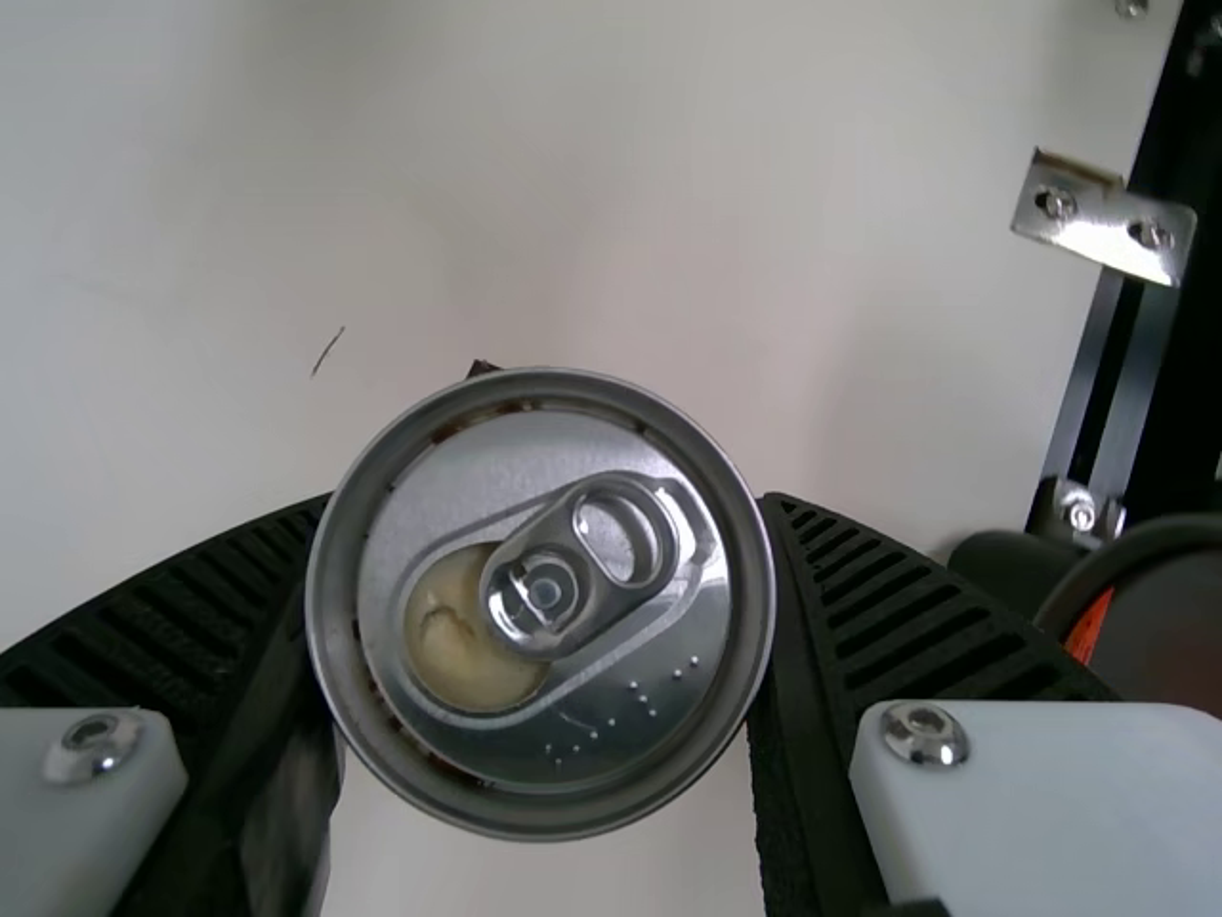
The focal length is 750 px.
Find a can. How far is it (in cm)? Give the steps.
Position in the image: (541, 593)
Opposite edges: (540, 369), (540, 839)
Size in the image = 839 - 369 = 470 px
Actual size ~ 6.0 cm
Distance from the camera = focal length * actual size / size in the image = 750 * 6.0 / 470 = 9.6 cm
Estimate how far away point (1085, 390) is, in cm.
29.6
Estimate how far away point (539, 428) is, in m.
0.104
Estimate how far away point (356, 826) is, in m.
0.271
